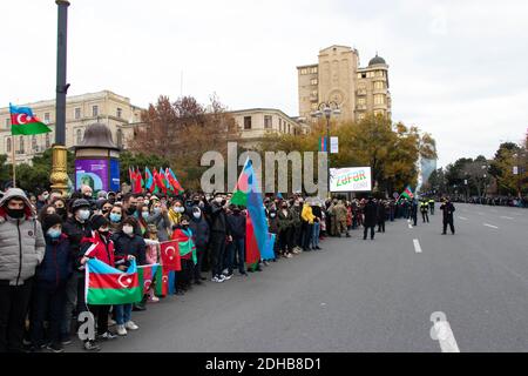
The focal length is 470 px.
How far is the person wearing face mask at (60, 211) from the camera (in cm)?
657.0
